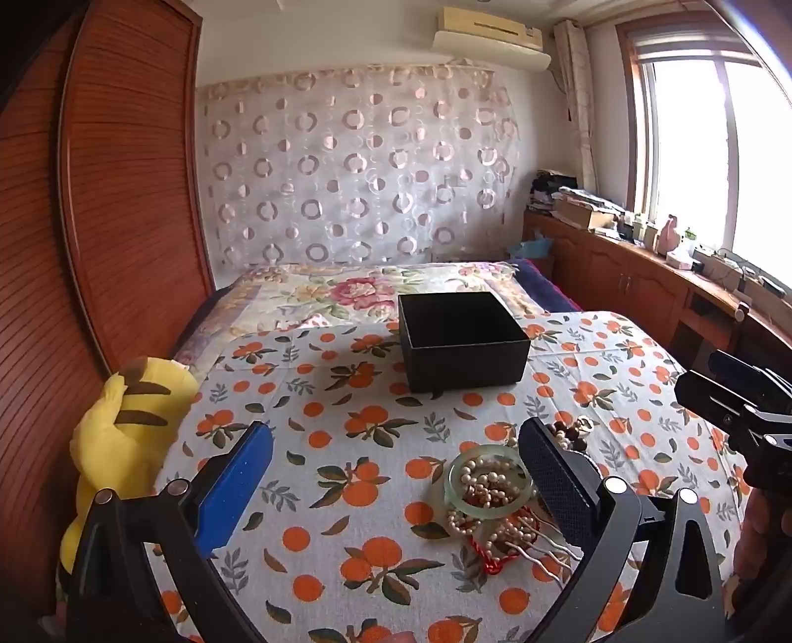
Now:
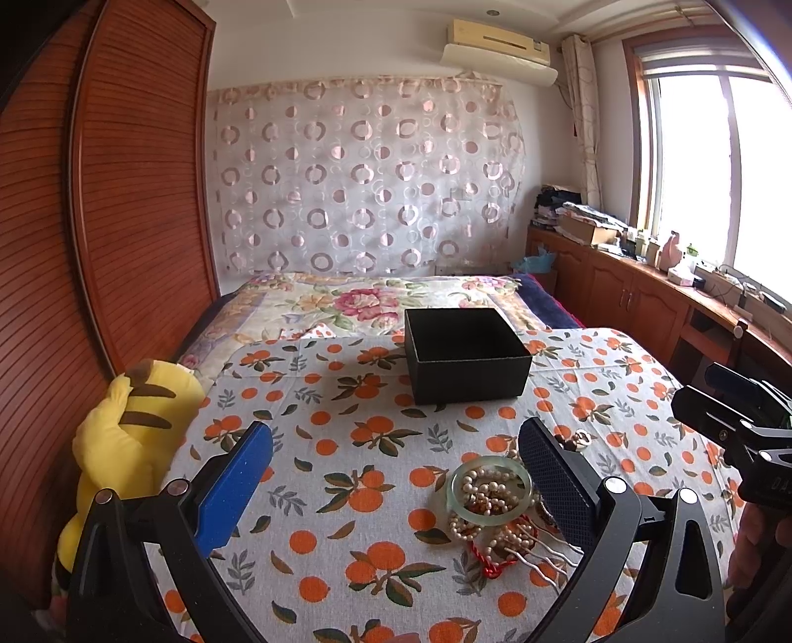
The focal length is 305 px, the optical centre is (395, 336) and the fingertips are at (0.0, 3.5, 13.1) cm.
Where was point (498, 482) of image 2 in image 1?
[498, 472]
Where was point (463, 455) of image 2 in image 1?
[461, 444]
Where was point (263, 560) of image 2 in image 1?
[256, 558]
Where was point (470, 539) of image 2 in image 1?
[470, 533]
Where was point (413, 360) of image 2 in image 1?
[407, 346]
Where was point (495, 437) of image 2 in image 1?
[494, 425]
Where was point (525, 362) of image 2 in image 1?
[524, 346]
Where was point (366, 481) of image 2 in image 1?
[360, 473]
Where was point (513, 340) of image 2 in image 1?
[510, 324]
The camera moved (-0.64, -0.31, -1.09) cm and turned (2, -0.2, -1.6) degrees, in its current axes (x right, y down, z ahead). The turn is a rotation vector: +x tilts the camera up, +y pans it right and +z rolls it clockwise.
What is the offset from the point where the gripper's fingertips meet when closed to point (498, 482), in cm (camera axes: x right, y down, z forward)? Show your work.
Match in image 1: (498, 472)
Lens distortion: too large to triangulate
Depth ≈ 23.2 cm
Right of the camera ≈ 8.9 cm
Down from the camera ≈ 12.6 cm
From the fingertips = (right, down, depth) - fingertips = (8.9, 12.6, 23.2) - (0.0, 3.5, 13.1) = (8.9, 9.1, 10.1) cm
Would the fingertips close on that exact spot? no
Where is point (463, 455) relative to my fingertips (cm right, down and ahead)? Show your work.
Match in image 1: (461, 444)
Lens distortion: small
Without the rotation = (461, 444) rotated by (-2, 0.2, 1.6) degrees = (460, 458)
Disparity in x = 460 - 463 = -3 px, too small to triangulate
Depth ≈ 26.2 cm
Right of the camera ≈ 6.3 cm
Down from the camera ≈ 11.0 cm
From the fingertips = (right, down, depth) - fingertips = (6.3, 11.0, 26.2) - (0.0, 3.5, 13.1) = (6.3, 7.5, 13.1) cm
Would the fingertips close on that exact spot? no
